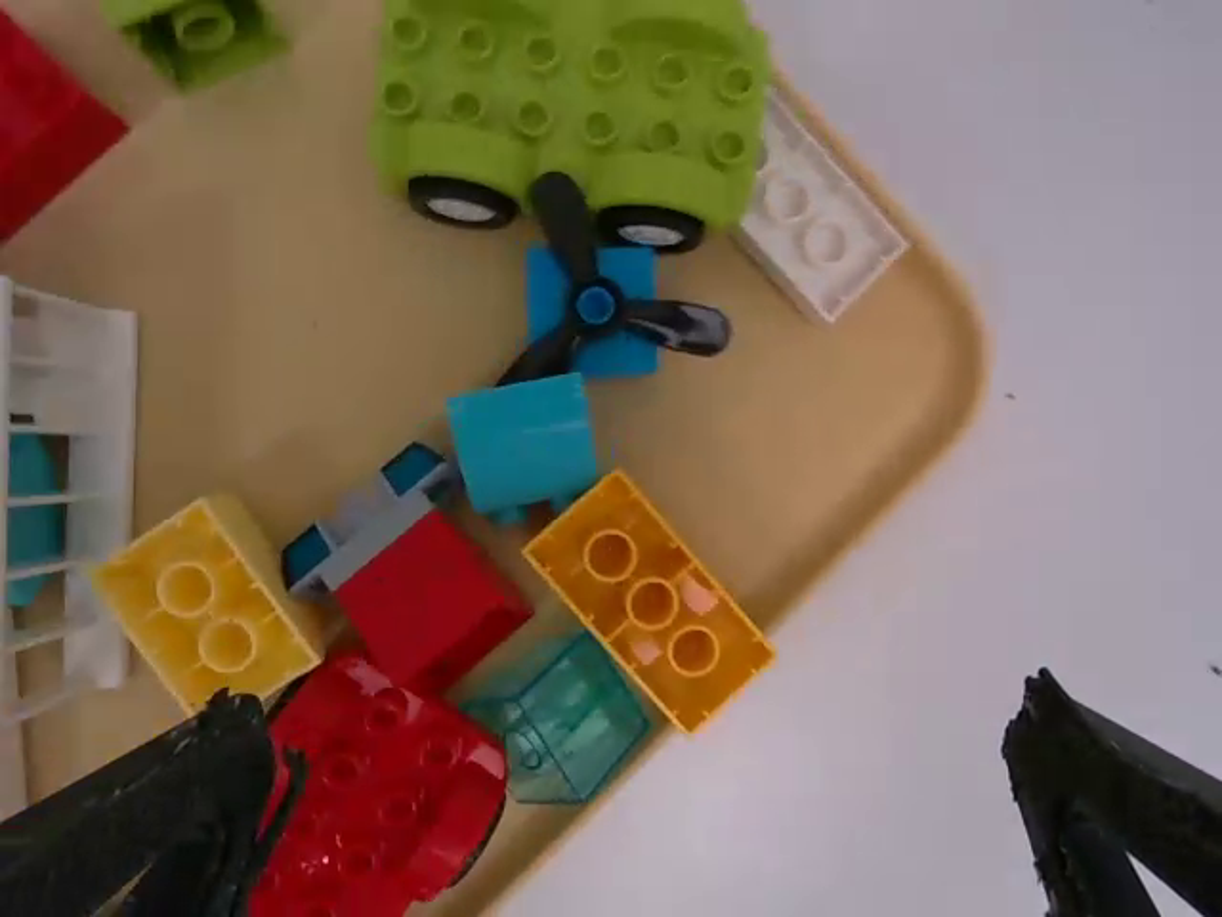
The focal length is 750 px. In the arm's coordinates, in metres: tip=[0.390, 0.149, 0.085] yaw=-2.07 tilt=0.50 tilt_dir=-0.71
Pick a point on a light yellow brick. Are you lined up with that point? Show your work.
Light yellow brick: at (205, 608)
Where the gripper would land: (588, 617)
Offset right in the picture ≈ -0.090 m
Offset up in the picture ≈ 0.004 m
Picture right, in the arm's axes = (cos(yaw), sin(yaw)) = (cos(-2.07), sin(-2.07)) = (-0.479, -0.878)
Picture up, in the arm's axes = (-sin(yaw), cos(yaw)) = (0.878, -0.479)
Move = offset right × picture right + offset up × picture up = -0.090 × (-0.479, -0.878) + 0.004 × (0.878, -0.479) = (0.047, 0.077) m
Goal = tip + move = (0.390, 0.149) + (0.047, 0.077) = (0.437, 0.226) m
Length of the move = √(0.047² + 0.077²) = 0.090 m
Lined up (within 0.02 m)? 0.090 ≥ 0.02, so no
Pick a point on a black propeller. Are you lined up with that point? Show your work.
Black propeller: at (594, 304)
Where the gripper would land: (588, 617)
Offset right in the picture ≈ 0.001 m
Offset up in the picture ≈ 0.076 m
Picture right, in the arm's axes = (cos(yaw), sin(yaw)) = (cos(-2.07), sin(-2.07)) = (-0.479, -0.878)
Picture up, in the arm's axes = (-sin(yaw), cos(yaw)) = (0.878, -0.479)
Move = offset right × picture right + offset up × picture up = 0.001 × (-0.479, -0.878) + 0.076 × (0.878, -0.479) = (0.066, -0.037) m
Goal = tip + move = (0.390, 0.149) + (0.066, -0.037) = (0.456, 0.112) m
Length of the move = √(0.066² + (-0.037)²) = 0.076 m
Lined up (within 0.02 m)? 0.076 ≥ 0.02, so no
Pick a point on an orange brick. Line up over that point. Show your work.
Orange brick: at (652, 598)
Where the gripper would land: (588, 617)
Offset right in the picture ≈ 0.016 m
Offset up in the picture ≈ 0.003 m
Picture right, in the arm's axes = (cos(yaw), sin(yaw)) = (cos(-2.07), sin(-2.07)) = (-0.479, -0.878)
Picture up, in the arm's axes = (-sin(yaw), cos(yaw)) = (0.878, -0.479)
Move = offset right × picture right + offset up × picture up = 0.016 × (-0.479, -0.878) + 0.003 × (0.878, -0.479) = (-0.005, -0.015) m
Goal = tip + move = (0.390, 0.149) + (-0.005, -0.015) = (0.385, 0.134) m
Length of the move = √((-0.005)² + (-0.015)²) = 0.016 m
Lined up before moving (within 0.02 m)? 0.016 < 0.02, so yes
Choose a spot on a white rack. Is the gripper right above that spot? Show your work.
White rack: at (107, 490)
Where the gripper would land: (588, 617)
Offset right in the picture ≈ -0.121 m
Offset up in the picture ≈ 0.032 m
Picture right, in the arm's axes = (cos(yaw), sin(yaw)) = (cos(-2.07), sin(-2.07)) = (-0.479, -0.878)
Picture up, in the arm's axes = (-sin(yaw), cos(yaw)) = (0.878, -0.479)
Move = offset right × picture right + offset up × picture up = -0.121 × (-0.479, -0.878) + 0.032 × (0.878, -0.479) = (0.086, 0.091) m
Goal = tip + move = (0.390, 0.149) + (0.086, 0.091) = (0.476, 0.240) m
Length of the move = √(0.086² + 0.091²) = 0.125 m
Lined up (within 0.02 m)? 0.125 ≥ 0.02, so no
